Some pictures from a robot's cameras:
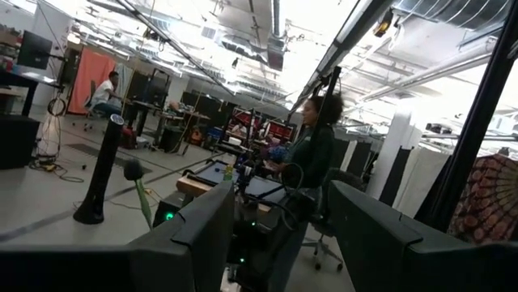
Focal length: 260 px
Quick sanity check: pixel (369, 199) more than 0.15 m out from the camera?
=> No
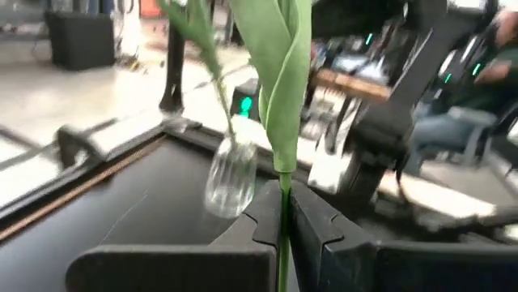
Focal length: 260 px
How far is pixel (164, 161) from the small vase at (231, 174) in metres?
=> 0.14
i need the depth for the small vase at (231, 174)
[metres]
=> 0.35
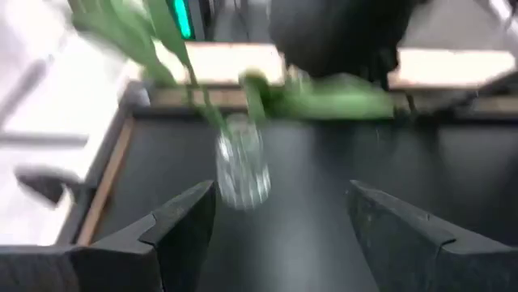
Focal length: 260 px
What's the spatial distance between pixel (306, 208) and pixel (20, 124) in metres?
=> 1.92
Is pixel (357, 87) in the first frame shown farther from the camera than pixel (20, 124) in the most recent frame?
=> Yes
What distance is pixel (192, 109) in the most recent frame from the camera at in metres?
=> 0.42
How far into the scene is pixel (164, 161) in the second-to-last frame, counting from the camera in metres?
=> 0.43
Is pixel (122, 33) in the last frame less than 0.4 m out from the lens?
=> Yes
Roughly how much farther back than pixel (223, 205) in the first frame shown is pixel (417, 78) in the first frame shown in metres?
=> 3.79
